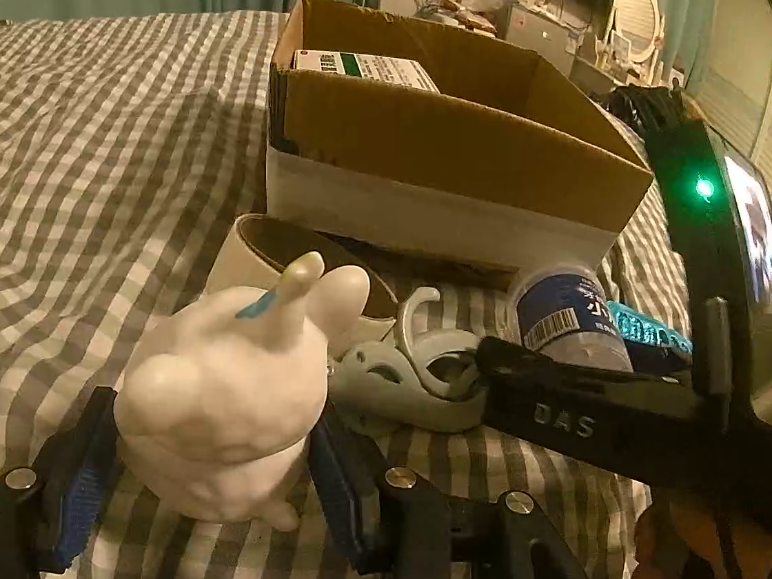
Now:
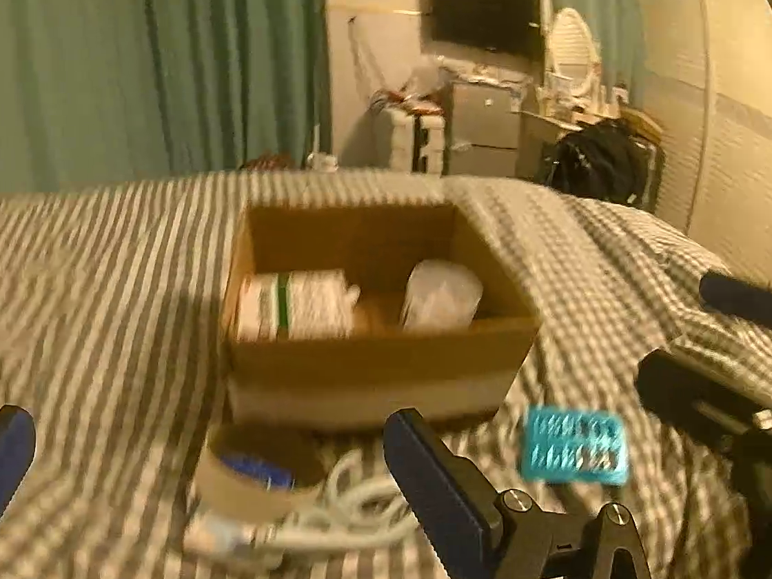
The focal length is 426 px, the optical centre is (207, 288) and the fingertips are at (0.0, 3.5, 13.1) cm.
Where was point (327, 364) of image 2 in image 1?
[408, 137]
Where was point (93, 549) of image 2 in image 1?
[33, 368]
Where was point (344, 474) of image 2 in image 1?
[417, 312]
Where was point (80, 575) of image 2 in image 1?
[4, 404]
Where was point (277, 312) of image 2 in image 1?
[345, 70]
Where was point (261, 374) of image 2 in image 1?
[320, 138]
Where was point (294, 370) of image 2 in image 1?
[365, 138]
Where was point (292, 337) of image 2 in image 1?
[370, 83]
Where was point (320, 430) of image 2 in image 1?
[379, 248]
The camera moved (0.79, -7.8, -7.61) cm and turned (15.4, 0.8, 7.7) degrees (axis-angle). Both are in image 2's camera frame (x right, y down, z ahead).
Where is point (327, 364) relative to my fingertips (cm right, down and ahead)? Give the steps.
Match in image 1: (408, 137)
Lens distortion: too large to triangulate
Depth by eye: about 25.5 cm
Right of the camera: about 7.4 cm
Down from the camera: about 4.8 cm
From the fingertips = (right, down, depth) - fingertips = (7.4, 4.8, 25.5) - (0.0, 3.5, 13.1) = (7.4, 1.3, 12.4) cm
Is that point where the fingertips would close? no
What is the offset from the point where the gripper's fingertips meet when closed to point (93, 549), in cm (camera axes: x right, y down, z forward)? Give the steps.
Match in image 1: (33, 368)
Lens distortion: too large to triangulate
Depth by eye: about 21.1 cm
Right of the camera: about -6.8 cm
Down from the camera: about 15.4 cm
From the fingertips = (right, down, depth) - fingertips = (-6.8, 15.4, 21.1) - (0.0, 3.5, 13.1) = (-6.8, 11.9, 8.0) cm
Is that point where the fingertips would close? no
